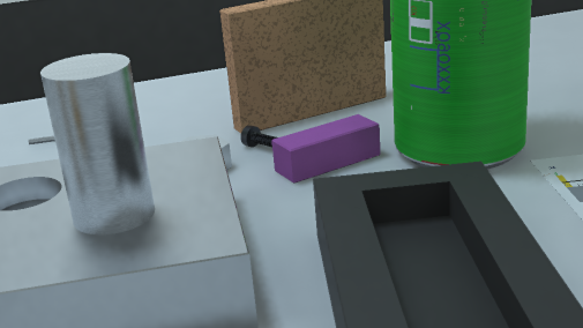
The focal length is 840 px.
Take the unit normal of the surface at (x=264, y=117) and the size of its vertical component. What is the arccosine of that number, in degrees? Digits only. 90
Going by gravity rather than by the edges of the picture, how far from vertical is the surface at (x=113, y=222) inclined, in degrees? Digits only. 0
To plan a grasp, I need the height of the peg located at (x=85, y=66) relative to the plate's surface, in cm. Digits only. 5.9
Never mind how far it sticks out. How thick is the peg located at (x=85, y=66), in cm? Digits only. 3.1
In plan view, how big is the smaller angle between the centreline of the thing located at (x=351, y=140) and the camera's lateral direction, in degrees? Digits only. 31
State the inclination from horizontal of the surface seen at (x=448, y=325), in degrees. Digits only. 0
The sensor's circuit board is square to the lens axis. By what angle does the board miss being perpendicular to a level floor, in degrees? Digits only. 24
